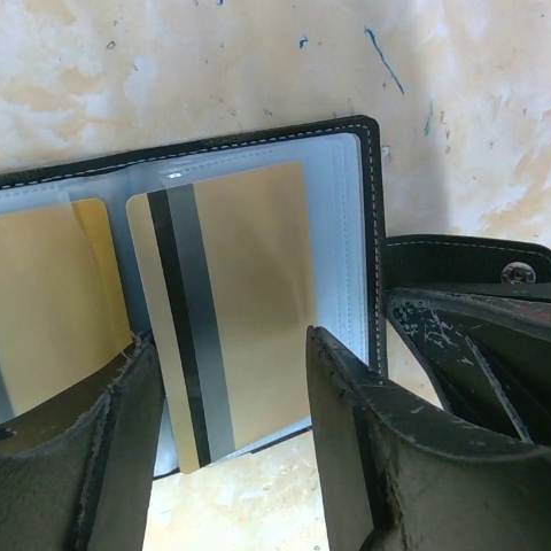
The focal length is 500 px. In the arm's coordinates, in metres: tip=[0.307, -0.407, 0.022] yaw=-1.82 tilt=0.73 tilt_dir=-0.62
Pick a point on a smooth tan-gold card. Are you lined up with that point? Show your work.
Smooth tan-gold card: pixel (220, 230)
Spot straight below the gripper: (234, 339)
Gap right in the image ≈ -0.005 m
Gap up in the image ≈ 0.033 m
Image right, in the arm's axes = (cos(yaw), sin(yaw)) = (cos(-1.82), sin(-1.82)) = (-0.247, -0.969)
Image up, in the arm's axes = (-sin(yaw), cos(yaw)) = (0.969, -0.247)
Move = gap right · image right + gap up · image up = -0.005 · (-0.247, -0.969) + 0.033 · (0.969, -0.247) = (0.033, -0.003) m
Goal = tip + move = (0.307, -0.407) + (0.033, -0.003) = (0.340, -0.410) m
Distance to move = √(0.033² + (-0.003)²) = 0.033 m
Lined up (within 0.02 m)? 0.033 ≥ 0.02, so no
